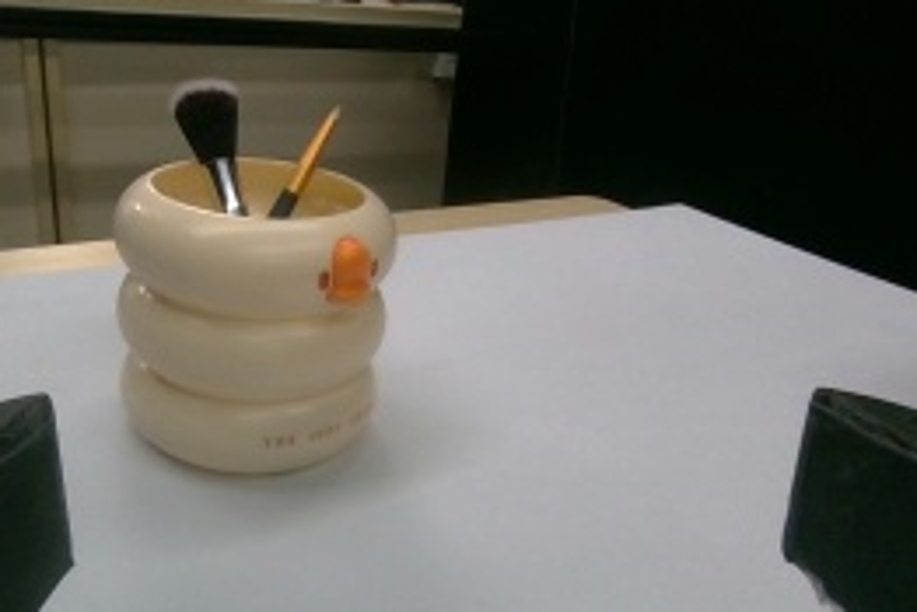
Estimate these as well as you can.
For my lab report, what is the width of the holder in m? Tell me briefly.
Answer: About 0.094 m across.
